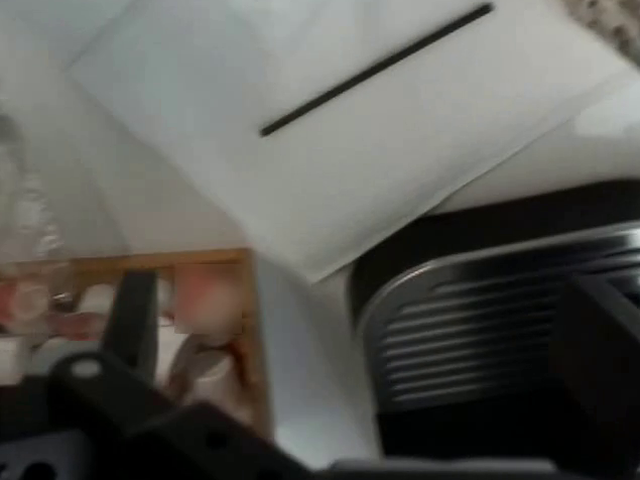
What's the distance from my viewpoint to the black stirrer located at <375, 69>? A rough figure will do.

Roughly 0.35 m.

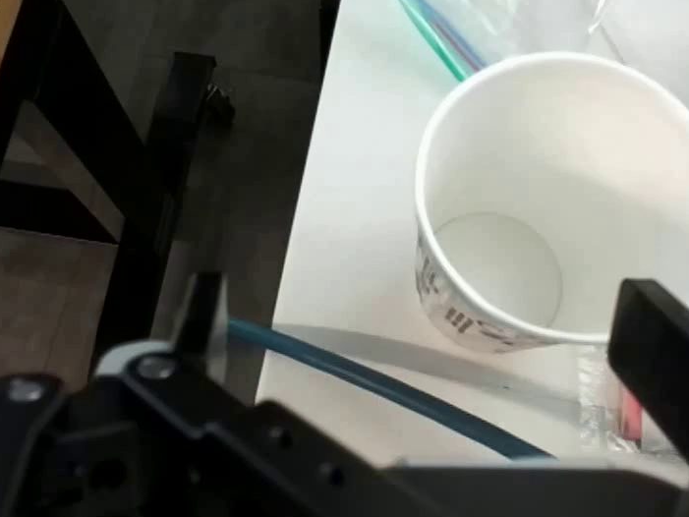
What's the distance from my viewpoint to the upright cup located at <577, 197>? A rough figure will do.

Roughly 0.28 m.

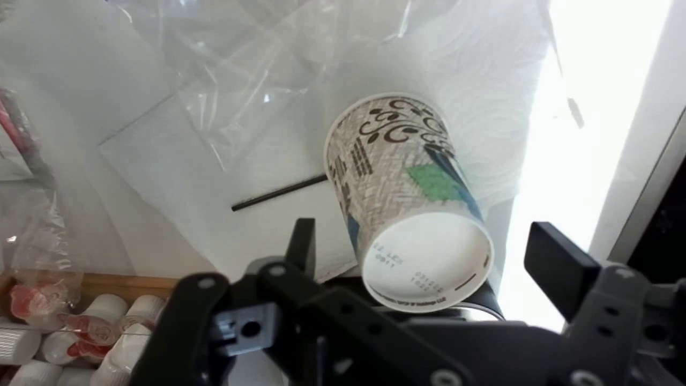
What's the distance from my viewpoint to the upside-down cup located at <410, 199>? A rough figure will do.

Roughly 0.18 m.

